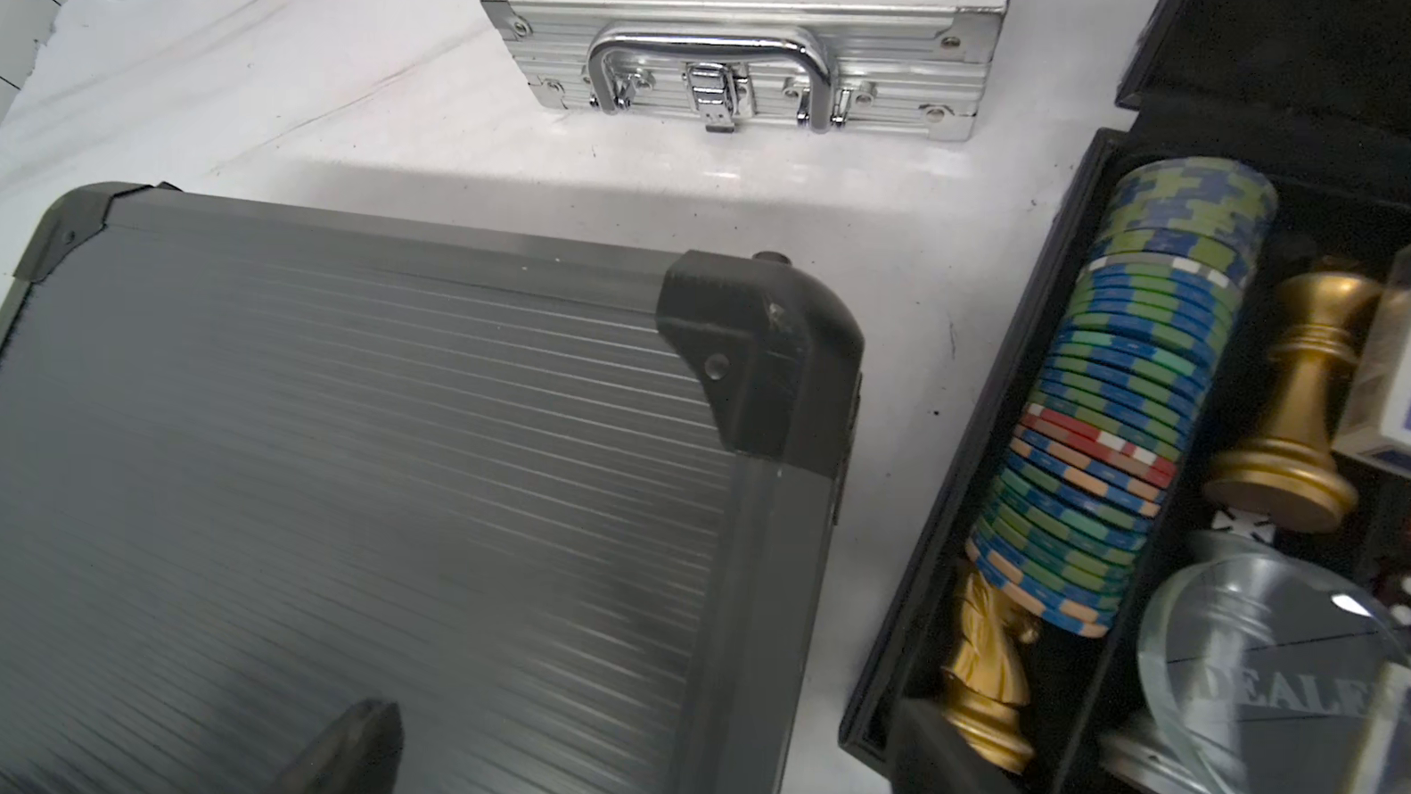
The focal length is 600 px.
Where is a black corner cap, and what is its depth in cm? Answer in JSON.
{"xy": [758, 329], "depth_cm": 14.3}
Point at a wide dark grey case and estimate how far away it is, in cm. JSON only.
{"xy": [337, 459], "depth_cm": 17.6}
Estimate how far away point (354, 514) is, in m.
0.169
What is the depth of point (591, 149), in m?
0.304
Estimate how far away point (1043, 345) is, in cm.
19.9
